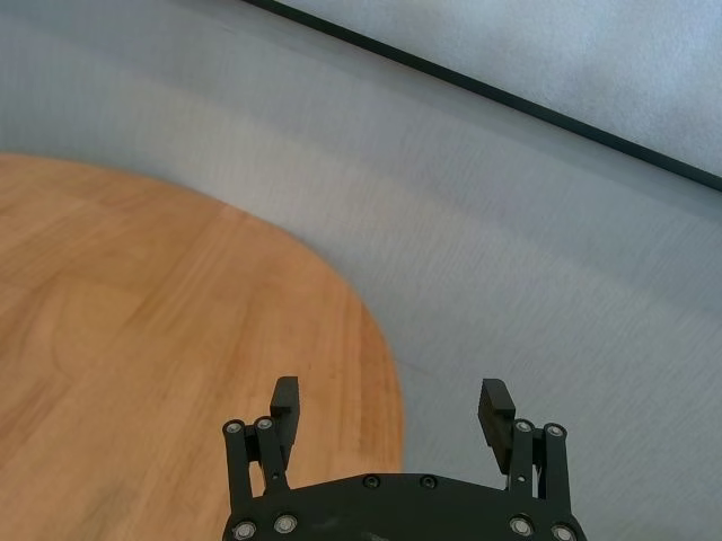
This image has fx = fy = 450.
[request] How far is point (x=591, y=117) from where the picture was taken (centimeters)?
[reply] Its depth is about 43.3 centimeters.
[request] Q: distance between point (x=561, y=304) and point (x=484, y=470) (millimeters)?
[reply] It's about 293 millimeters.
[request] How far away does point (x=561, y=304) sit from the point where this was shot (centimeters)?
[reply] Close to 53.4 centimeters.
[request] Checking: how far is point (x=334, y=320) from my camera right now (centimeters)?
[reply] Looks like 44.8 centimeters.
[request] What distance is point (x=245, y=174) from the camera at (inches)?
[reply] 22.6 inches or so.
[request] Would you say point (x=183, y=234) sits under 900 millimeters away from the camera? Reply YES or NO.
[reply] YES.
